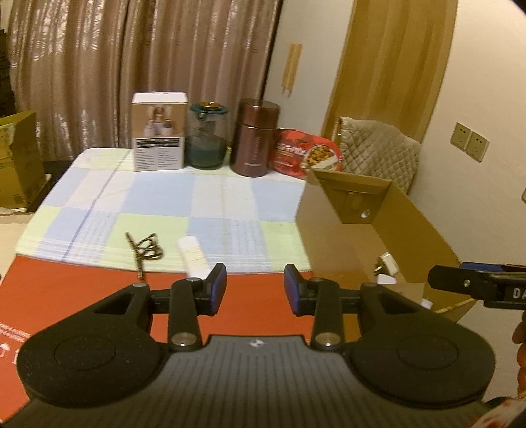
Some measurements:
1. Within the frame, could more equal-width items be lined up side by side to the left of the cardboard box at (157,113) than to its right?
No
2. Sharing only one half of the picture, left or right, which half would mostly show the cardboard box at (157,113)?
Left
